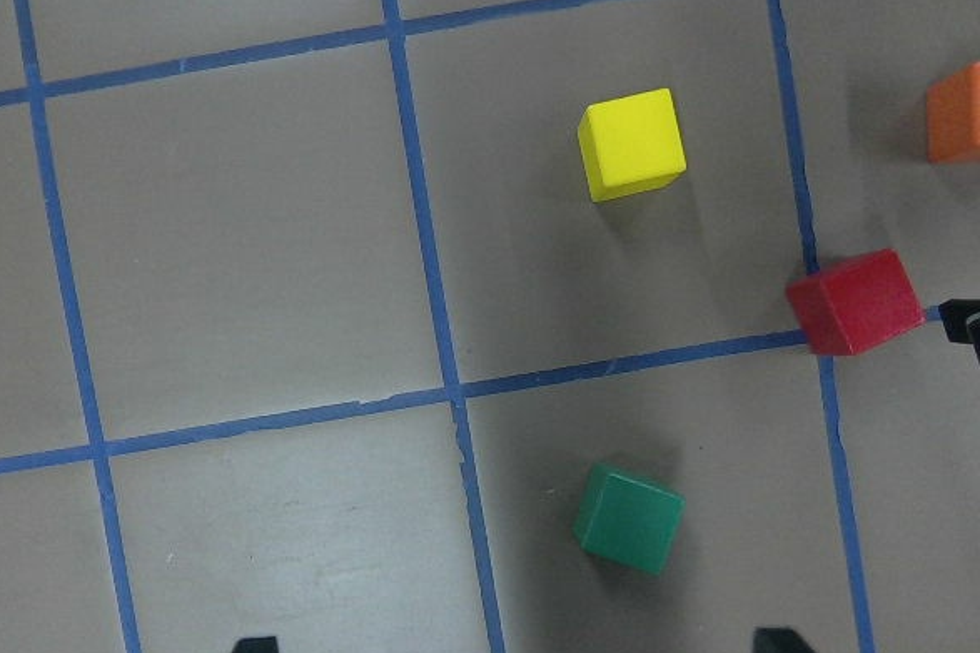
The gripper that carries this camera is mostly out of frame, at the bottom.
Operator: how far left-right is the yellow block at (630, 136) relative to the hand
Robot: Maybe 9.0 centimetres to the right.
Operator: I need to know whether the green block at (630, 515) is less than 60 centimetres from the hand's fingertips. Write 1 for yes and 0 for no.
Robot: 1
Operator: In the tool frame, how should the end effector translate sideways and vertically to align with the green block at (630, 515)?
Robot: It's 9.1 centimetres to the right and 6.0 centimetres down in the gripper's frame.
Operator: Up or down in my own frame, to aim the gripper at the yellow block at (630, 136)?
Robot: Shift up.
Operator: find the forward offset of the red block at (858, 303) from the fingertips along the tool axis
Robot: 30.2 centimetres or so.
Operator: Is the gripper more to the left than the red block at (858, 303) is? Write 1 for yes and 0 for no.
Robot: 1
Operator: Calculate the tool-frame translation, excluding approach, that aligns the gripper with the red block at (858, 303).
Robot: In the gripper frame, pointing the fingers straight at the red block at (858, 303) calls for a shift of 22.3 centimetres to the right and 6.4 centimetres up.
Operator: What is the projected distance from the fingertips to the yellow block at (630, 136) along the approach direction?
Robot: 31.2 centimetres more.
